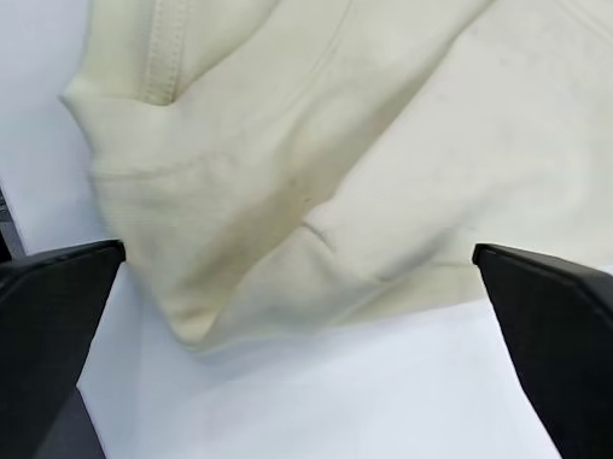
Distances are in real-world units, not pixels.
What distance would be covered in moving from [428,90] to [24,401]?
0.391 feet

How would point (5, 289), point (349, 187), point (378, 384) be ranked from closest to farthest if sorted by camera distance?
1. point (5, 289)
2. point (349, 187)
3. point (378, 384)

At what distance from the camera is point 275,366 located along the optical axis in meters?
0.12

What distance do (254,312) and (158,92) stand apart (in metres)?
0.07

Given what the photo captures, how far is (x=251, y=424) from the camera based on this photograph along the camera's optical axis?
0.399 ft

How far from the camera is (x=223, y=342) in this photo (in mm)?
114

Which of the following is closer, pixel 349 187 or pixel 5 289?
pixel 5 289

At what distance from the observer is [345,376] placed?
0.12m

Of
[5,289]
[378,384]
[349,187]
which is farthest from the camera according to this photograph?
[378,384]

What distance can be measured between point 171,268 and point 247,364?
0.04 metres

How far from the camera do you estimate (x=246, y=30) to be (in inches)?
4.22

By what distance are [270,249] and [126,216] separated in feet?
0.13

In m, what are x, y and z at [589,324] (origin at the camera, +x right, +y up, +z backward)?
(0.047, -0.016, -0.061)

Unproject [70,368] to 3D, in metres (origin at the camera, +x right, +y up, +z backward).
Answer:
(-0.049, -0.029, -0.076)

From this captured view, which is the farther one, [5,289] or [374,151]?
[374,151]

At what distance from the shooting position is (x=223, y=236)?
0.10m

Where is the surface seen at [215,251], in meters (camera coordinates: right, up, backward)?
(-0.026, -0.006, -0.102)

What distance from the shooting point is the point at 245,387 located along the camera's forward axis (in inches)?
4.73

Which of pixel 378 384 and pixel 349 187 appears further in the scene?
pixel 378 384

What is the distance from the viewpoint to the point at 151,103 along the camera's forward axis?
103 mm

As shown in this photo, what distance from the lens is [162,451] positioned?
4.72 inches

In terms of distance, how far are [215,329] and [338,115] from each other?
7.3 cm

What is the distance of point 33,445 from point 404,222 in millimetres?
93
